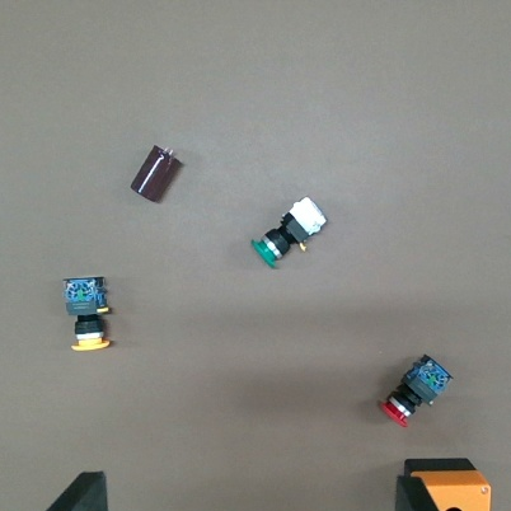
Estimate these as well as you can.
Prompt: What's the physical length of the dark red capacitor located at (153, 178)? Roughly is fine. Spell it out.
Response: Five centimetres.

